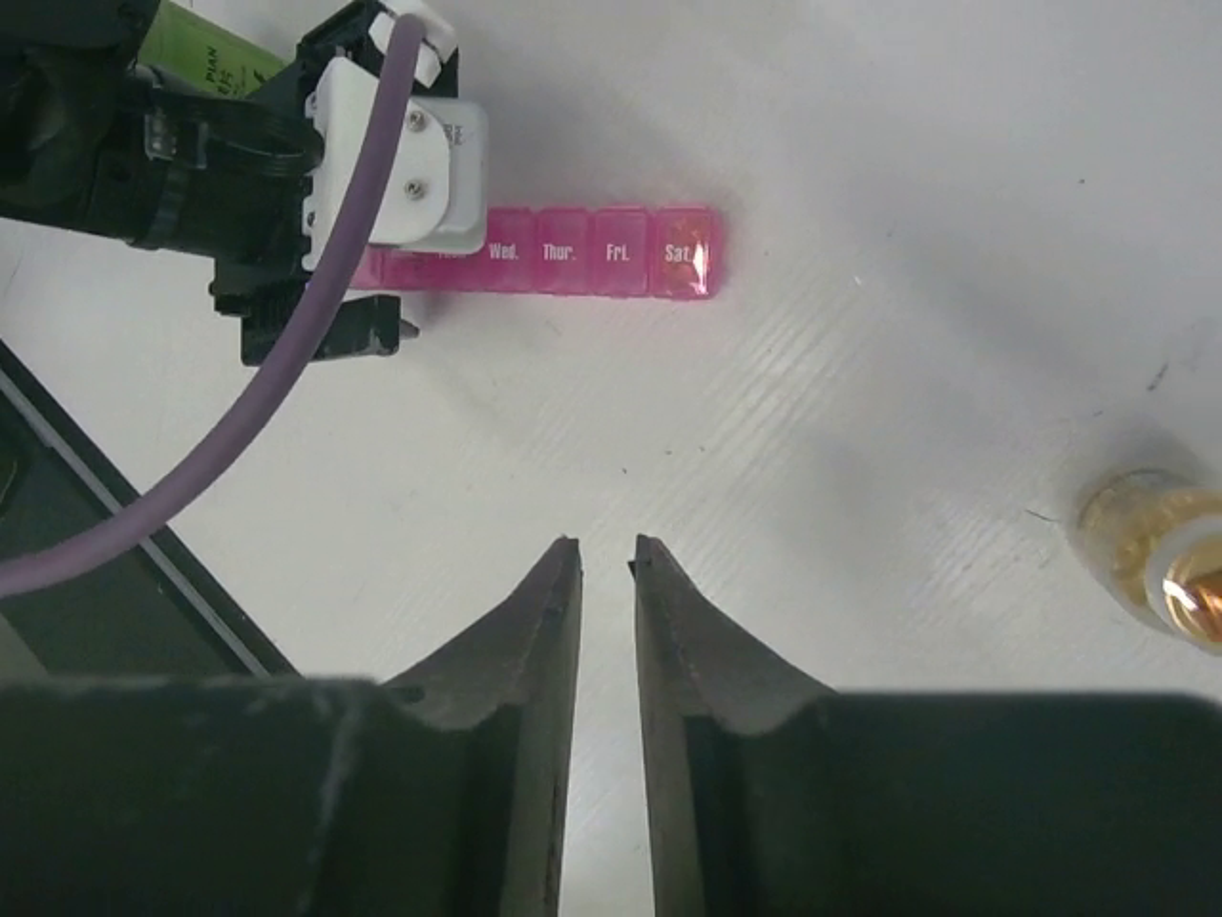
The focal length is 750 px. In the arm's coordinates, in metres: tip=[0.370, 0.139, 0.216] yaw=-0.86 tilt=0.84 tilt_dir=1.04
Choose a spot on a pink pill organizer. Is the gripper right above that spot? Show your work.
Pink pill organizer: at (625, 253)
Going straight down, the gripper lands at: (763, 464)
Gap right in the image ~ -0.059 m
Gap up in the image ~ 0.094 m
Image right, in the arm's axes = (cos(yaw), sin(yaw)) = (cos(-0.86), sin(-0.86)) = (0.652, -0.758)
Image up, in the arm's axes = (-sin(yaw), cos(yaw)) = (0.758, 0.652)
Move = gap right * image right + gap up * image up = -0.059 * (0.652, -0.758) + 0.094 * (0.758, 0.652) = (0.033, 0.106) m
Target = tip + move = (0.370, 0.139) + (0.033, 0.106) = (0.403, 0.245) m
Length of the move = sqrt(0.033**2 + 0.106**2) = 0.111 m
Lined up (within 0.02 m)? 0.111 >= 0.02, so no
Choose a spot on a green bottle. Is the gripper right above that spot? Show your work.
Green bottle: at (184, 46)
Going straight down, the gripper lands at: (763, 464)
Gap right in the image ~ -0.252 m
Gap up in the image ~ 0.190 m
Image right, in the arm's axes = (cos(yaw), sin(yaw)) = (cos(-0.86), sin(-0.86)) = (0.652, -0.758)
Image up, in the arm's axes = (-sin(yaw), cos(yaw)) = (0.758, 0.652)
Move = gap right * image right + gap up * image up = -0.252 * (0.652, -0.758) + 0.190 * (0.758, 0.652) = (-0.020, 0.315) m
Target = tip + move = (0.370, 0.139) + (-0.020, 0.315) = (0.350, 0.454) m
Length of the move = sqrt((-0.020)**2 + 0.315**2) = 0.316 m
Lined up (within 0.02 m)? 0.316 >= 0.02, so no
